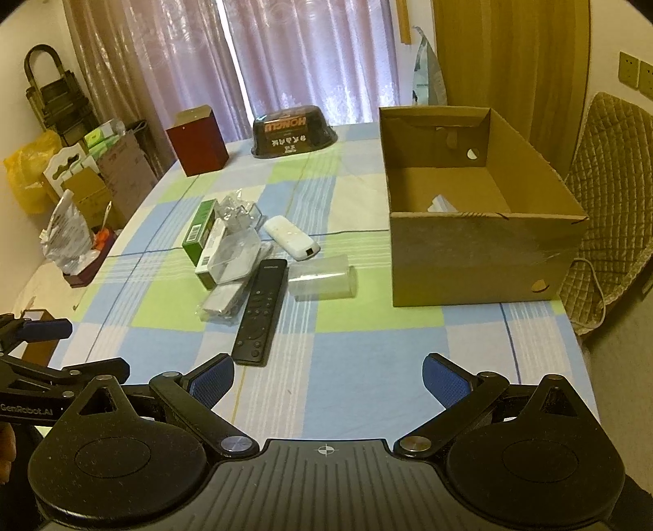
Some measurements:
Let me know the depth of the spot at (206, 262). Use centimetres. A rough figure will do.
The camera is 40 centimetres from the spot at (206, 262).
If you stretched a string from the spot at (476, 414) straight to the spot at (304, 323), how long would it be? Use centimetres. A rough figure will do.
Estimated: 29 centimetres.
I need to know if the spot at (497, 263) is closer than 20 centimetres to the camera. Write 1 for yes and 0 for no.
0
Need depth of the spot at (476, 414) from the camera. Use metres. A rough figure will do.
Maybe 0.07 metres.
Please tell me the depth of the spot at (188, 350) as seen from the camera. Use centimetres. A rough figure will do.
Its depth is about 35 centimetres.
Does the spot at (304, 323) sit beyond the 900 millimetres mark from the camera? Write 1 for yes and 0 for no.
0
